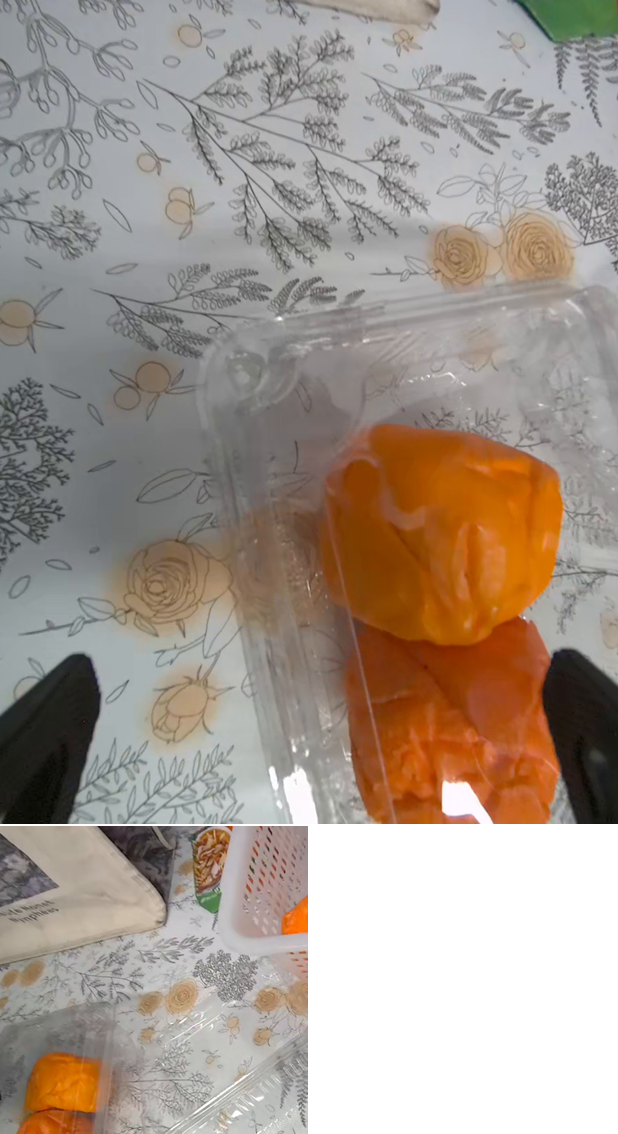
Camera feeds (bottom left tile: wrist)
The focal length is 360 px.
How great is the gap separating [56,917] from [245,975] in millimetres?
289

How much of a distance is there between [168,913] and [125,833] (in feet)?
0.370

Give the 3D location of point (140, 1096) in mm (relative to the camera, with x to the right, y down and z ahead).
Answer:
(-13, 111, 389)

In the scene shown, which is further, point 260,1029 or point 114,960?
point 114,960

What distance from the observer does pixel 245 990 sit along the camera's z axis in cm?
38.0

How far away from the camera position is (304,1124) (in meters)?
0.272

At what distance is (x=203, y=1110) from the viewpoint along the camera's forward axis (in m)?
0.337

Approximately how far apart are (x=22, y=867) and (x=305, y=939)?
0.374 metres

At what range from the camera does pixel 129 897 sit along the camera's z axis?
515mm

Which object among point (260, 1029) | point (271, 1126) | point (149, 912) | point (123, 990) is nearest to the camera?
point (271, 1126)

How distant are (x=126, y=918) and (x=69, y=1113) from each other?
0.254 meters

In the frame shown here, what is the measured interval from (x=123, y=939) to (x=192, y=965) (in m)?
0.127

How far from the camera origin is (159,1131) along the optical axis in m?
0.355

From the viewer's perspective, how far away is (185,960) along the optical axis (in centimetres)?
45.3

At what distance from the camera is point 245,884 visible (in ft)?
1.028

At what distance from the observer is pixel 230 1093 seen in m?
0.329

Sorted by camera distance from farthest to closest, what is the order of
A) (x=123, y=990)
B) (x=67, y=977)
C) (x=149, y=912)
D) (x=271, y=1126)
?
(x=67, y=977)
(x=149, y=912)
(x=123, y=990)
(x=271, y=1126)

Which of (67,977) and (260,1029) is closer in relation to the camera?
(260,1029)

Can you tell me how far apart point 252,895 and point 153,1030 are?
18.2 cm

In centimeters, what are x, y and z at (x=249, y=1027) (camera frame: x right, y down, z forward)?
(9.2, 4.3, 35.3)

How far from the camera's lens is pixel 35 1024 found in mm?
508

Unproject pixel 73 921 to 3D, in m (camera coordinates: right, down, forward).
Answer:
(-0.095, -0.069, 0.574)

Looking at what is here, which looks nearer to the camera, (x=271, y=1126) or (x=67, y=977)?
(x=271, y=1126)
